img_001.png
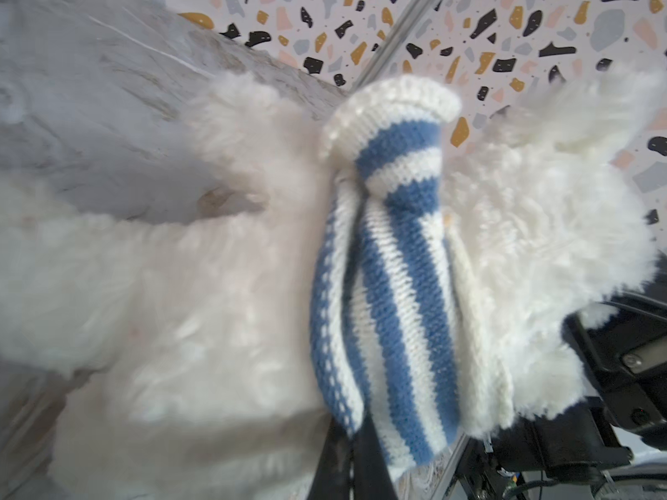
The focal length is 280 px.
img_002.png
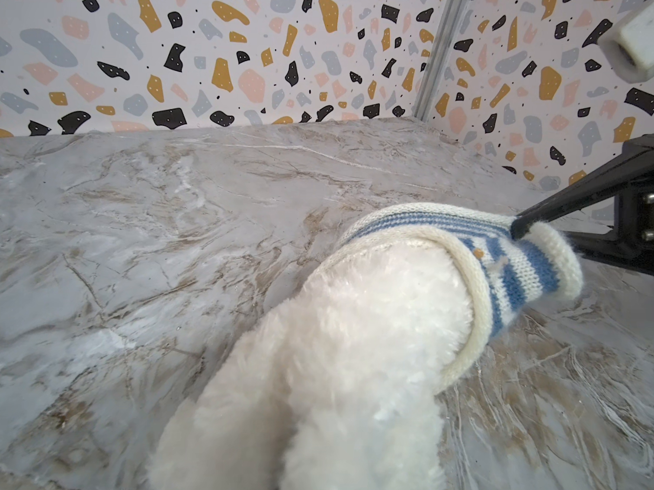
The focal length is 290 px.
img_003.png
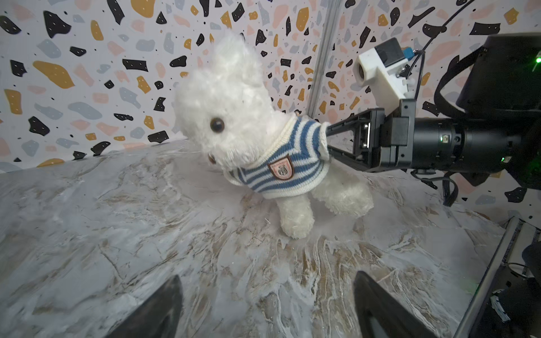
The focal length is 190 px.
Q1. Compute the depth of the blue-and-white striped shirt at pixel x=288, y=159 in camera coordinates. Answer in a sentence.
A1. In this image, the depth of the blue-and-white striped shirt at pixel x=288, y=159 is roughly 252mm.

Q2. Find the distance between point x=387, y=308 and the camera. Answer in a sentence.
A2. The estimated depth of point x=387, y=308 from the camera is 68mm.

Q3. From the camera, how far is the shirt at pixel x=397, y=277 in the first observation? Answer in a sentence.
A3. The shirt at pixel x=397, y=277 in the first observation has a depth from the camera of 79mm.

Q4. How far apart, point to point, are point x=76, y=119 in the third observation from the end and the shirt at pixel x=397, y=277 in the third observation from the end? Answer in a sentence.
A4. The straight-line distance between point x=76, y=119 in the third observation from the end and the shirt at pixel x=397, y=277 in the third observation from the end is 342mm.

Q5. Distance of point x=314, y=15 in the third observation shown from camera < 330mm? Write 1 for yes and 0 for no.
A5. 0

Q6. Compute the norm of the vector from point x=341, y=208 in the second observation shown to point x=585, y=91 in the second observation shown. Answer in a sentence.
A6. The Euclidean distance from point x=341, y=208 in the second observation shown to point x=585, y=91 in the second observation shown measures 557mm.

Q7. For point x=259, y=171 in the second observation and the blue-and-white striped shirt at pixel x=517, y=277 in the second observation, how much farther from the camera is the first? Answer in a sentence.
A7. The offset in depth of point x=259, y=171 in the second observation relative to the blue-and-white striped shirt at pixel x=517, y=277 in the second observation is 320mm.

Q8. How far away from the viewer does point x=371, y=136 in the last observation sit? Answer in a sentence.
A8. The camera is separated from point x=371, y=136 in the last observation by 219mm.

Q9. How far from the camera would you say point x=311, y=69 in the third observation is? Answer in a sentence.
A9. The camera sees point x=311, y=69 in the third observation at a depth of 817mm.

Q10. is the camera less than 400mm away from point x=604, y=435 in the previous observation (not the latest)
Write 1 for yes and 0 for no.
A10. 1

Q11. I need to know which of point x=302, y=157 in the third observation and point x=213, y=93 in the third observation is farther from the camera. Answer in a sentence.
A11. From the camera's viewpoint, the farther of point x=302, y=157 in the third observation and point x=213, y=93 in the third observation is point x=302, y=157 in the third observation.

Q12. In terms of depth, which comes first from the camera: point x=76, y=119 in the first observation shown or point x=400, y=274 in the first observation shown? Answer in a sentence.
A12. Between point x=76, y=119 in the first observation shown and point x=400, y=274 in the first observation shown, the lens is nearest to point x=400, y=274 in the first observation shown.

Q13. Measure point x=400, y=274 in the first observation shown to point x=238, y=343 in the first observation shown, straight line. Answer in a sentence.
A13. A string stretched from point x=400, y=274 in the first observation shown to point x=238, y=343 in the first observation shown would measure 51mm.

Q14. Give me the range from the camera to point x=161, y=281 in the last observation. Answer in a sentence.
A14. Seen from the camera, point x=161, y=281 in the last observation lies at a depth of 299mm.

